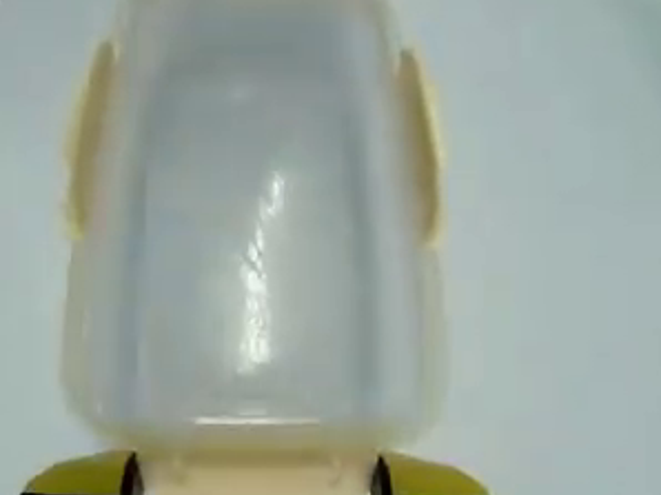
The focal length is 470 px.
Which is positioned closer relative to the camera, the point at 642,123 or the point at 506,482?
the point at 506,482

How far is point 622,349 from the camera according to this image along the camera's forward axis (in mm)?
225

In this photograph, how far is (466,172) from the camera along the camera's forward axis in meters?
0.239

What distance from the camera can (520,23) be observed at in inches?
11.66

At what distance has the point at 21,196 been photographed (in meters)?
0.189

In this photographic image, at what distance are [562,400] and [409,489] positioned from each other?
0.154 meters

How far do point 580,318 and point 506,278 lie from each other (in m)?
0.052

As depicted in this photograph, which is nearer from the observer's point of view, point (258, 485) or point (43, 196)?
point (258, 485)

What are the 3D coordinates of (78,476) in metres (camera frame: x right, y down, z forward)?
(-0.052, 0.050, 0.081)

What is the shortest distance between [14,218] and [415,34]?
250mm

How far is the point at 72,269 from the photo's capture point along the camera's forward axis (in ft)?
0.594

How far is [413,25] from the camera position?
27.0 centimetres

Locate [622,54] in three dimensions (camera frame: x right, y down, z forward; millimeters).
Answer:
(256, -159, 319)

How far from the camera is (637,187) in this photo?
0.877ft

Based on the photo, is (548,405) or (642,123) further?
(642,123)

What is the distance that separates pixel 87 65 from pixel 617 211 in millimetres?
325

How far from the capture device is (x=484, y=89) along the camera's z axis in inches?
10.33

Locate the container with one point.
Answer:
(253, 223)
